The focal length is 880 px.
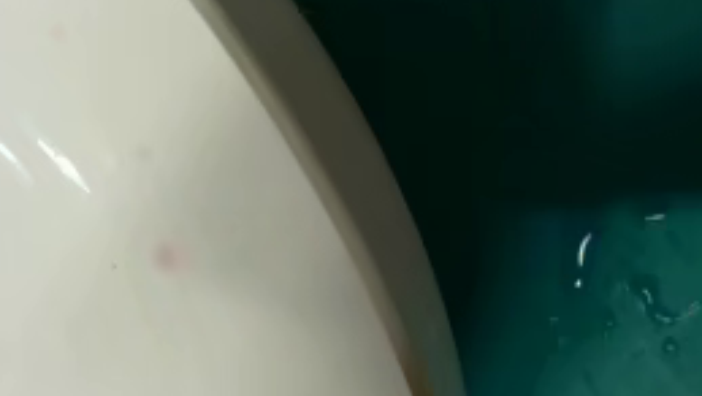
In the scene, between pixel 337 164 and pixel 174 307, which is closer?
pixel 337 164

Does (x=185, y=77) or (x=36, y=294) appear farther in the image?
(x=36, y=294)

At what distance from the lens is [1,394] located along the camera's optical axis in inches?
5.36

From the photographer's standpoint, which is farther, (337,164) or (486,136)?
(486,136)

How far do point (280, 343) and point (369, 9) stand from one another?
0.048 meters

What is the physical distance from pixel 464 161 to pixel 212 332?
4.2 cm

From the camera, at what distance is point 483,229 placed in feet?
0.420

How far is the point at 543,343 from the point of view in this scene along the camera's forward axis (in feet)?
0.428

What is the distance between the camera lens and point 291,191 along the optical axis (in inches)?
3.74

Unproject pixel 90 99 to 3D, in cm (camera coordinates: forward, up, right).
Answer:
(10.5, 1.2, -2.9)

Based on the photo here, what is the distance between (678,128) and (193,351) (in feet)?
0.222

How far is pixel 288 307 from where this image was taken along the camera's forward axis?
0.103 meters

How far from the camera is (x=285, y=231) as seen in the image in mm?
98

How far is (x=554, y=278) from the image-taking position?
0.126m

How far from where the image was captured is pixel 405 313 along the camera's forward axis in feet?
0.270

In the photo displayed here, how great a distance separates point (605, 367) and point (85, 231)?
2.92 inches

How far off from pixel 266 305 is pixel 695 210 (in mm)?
57

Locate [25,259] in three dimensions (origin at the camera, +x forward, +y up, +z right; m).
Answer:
(0.122, -0.008, -0.042)

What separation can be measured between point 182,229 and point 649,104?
2.38 inches

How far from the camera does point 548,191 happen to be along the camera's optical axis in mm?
122

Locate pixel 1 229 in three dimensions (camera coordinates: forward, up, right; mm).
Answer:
(122, -4, -45)
